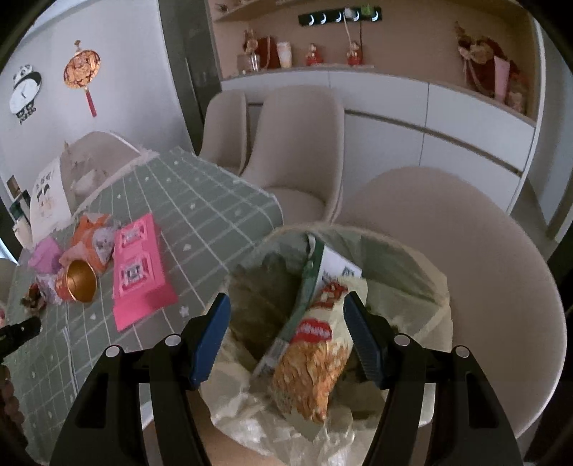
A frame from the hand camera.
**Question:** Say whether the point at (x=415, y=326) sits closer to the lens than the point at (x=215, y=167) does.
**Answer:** Yes.

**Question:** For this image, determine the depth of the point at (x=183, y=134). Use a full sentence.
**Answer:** The camera is separated from the point at (x=183, y=134) by 189.4 cm.

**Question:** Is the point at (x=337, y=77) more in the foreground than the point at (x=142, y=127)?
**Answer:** Yes.

